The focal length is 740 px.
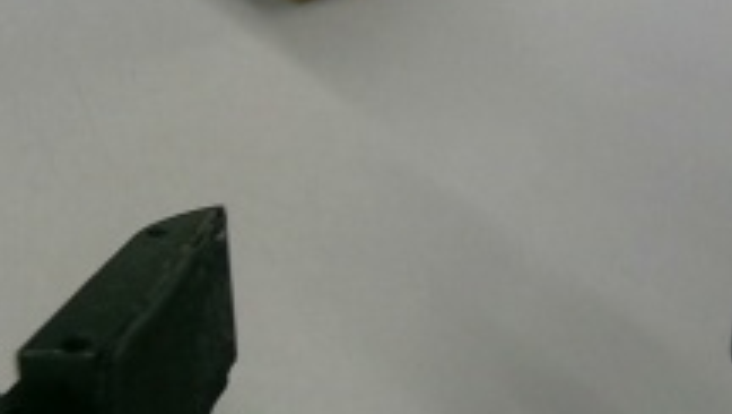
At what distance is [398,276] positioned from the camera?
173 millimetres

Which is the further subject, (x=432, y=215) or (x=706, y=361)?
(x=432, y=215)

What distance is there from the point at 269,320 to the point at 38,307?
0.188 ft

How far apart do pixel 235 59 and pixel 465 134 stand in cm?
7.1

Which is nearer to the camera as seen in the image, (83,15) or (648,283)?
(648,283)

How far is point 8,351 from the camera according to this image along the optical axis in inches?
7.02

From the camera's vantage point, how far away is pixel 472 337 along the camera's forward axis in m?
0.163

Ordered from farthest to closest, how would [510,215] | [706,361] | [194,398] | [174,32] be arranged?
[174,32], [510,215], [706,361], [194,398]

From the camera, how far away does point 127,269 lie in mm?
83

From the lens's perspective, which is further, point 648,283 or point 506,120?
point 506,120

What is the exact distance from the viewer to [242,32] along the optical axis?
0.713ft

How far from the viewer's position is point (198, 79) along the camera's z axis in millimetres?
211

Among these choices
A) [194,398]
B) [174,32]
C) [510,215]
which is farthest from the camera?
[174,32]

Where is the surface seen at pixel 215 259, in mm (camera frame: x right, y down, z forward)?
(-19, 7, 94)

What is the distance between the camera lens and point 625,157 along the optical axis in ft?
0.586

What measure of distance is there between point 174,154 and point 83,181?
2.5 centimetres

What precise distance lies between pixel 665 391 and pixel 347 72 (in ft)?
0.377

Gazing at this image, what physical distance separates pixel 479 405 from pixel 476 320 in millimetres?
19

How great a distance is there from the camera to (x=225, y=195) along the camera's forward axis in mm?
190

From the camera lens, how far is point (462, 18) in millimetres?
208

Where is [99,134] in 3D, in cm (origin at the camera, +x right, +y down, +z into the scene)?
(-7.2, -2.0, 20.6)

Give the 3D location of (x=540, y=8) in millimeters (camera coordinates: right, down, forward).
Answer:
(50, -56, 205)

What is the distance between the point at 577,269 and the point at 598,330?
1.5cm
